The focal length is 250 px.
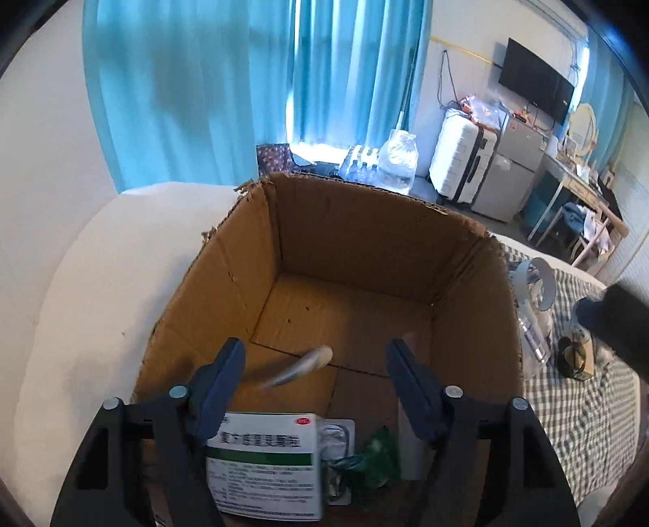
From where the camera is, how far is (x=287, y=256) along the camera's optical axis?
0.975ft

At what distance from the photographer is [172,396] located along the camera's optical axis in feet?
0.22

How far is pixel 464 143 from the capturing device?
1.17m

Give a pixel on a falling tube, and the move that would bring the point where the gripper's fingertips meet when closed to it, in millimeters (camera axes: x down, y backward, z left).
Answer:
(301, 365), offset (57, -109, 16)

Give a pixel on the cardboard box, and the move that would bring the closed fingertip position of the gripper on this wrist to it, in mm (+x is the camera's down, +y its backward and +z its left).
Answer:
(344, 260), offset (-51, -148, -30)

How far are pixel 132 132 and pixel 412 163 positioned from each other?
1.35 meters

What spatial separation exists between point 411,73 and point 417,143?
55.8cm

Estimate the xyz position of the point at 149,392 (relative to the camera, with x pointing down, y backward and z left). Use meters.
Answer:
(0.065, -0.102, 0.093)

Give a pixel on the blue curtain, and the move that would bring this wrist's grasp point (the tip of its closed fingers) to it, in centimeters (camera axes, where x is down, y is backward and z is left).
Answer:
(195,80), offset (-63.5, -39.0, 38.0)

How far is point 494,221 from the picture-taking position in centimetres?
147.6

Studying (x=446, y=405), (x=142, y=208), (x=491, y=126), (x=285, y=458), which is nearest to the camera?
(x=446, y=405)

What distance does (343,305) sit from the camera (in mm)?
296

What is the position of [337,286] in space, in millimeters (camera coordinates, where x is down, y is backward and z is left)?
(15, -310, -24)

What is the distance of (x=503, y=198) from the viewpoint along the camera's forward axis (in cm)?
132.2

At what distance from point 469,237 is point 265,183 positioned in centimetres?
19.8

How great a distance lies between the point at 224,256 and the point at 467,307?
22.5 centimetres

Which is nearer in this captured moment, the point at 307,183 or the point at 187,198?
the point at 307,183

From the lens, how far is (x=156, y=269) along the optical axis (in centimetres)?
31.1

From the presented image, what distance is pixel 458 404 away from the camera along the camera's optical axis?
65 mm

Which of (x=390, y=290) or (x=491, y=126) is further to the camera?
(x=491, y=126)
